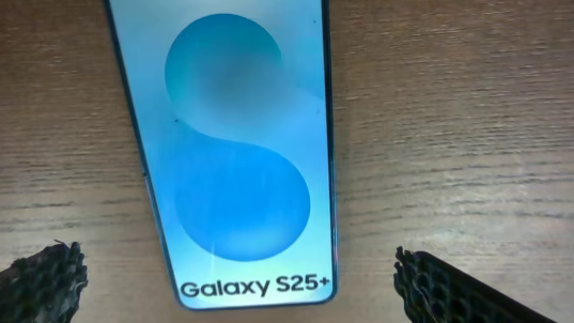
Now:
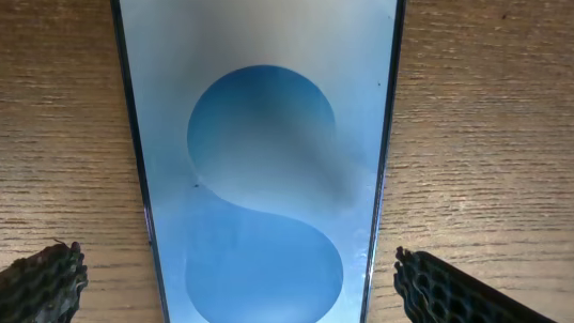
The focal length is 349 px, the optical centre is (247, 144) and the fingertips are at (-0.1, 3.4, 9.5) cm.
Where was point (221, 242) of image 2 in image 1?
[203, 171]
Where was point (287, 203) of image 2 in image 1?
[253, 131]
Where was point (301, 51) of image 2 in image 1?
out of view
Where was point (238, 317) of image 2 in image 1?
[225, 242]
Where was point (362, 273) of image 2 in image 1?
[326, 195]
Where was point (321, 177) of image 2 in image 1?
[278, 106]
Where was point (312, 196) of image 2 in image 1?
[273, 124]
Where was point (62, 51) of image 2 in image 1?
[66, 19]
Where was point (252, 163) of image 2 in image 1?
[220, 97]
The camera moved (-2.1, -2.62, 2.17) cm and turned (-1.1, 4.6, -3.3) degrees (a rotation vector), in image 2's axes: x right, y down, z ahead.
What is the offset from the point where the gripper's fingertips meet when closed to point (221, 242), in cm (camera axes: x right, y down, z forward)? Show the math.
Same point in image 1: (203, 171)
Lens distortion: small
With the camera's turn undone = (203, 171) rotated by (1.1, -4.6, 3.3) degrees = (173, 161)
Shift in y = 161 - 242 = -81 px
Pixels from centre = 161 - 144 = 17 px
Depth = (focal length * move down - pixels from centre * move ahead) / shift = (349 * (-2.62) - 17 * 2.17) / (-81) = (-914.38 - 36.89) / (-81) = -951.27 / (-81) = 11.7 cm
Right of the camera = (x - centre x) * depth / focal length = (221 - 247) * 11.7 / 349 = -0.9 cm
Down from the camera = (y - centre y) * depth / focal length = (242 - 144) * 11.7 / 349 = 3.3 cm
From the fingertips = (right, down, depth) - fingertips = (-0.9, 3.3, 11.7) - (-0.1, 3.4, 9.5) = (-0.8, -0.1, 2.2) cm
Between the fingers? no
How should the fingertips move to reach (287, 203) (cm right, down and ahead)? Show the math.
Same point in image 1: (253, 131)
Lens distortion: small
With the camera's turn undone = (253, 131) rotated by (1.1, -4.6, 3.3) degrees = (226, 124)
Shift in y = 124 - 203 = -79 px
Pixels from centre = 124 - 144 = -20 px
Depth = (focal length * move down - pixels from centre * move ahead) / shift = (349 * (-2.62) - (-20) * 2.17) / (-79) = (-914.38 - (-43.4)) / (-79) = -870.98 / (-79) = 11.0 cm
Right of the camera = (x - centre x) * depth / focal length = (287 - 247) * 11.0 / 349 = 1.3 cm
Down from the camera = (y - centre y) * depth / focal length = (203 - 144) * 11.0 / 349 = 1.9 cm
From the fingertips = (right, down, depth) - fingertips = (1.3, 1.9, 11.0) - (-0.1, 3.4, 9.5) = (1.4, -1.5, 1.5) cm
Between the fingers? no
